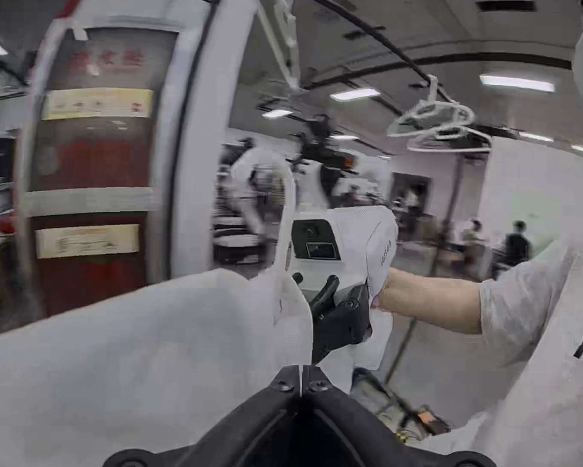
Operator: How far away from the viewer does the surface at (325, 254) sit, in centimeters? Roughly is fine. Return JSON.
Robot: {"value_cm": 21}
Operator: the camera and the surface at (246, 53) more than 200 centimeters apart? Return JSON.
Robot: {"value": true}
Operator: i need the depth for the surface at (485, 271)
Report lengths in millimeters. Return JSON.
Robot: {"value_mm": 3318}
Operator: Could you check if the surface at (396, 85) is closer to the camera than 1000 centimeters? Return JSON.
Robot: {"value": true}
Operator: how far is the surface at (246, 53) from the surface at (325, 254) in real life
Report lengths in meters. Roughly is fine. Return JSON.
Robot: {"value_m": 6.55}
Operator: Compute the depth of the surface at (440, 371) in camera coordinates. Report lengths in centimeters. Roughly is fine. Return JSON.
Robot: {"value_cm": 163}
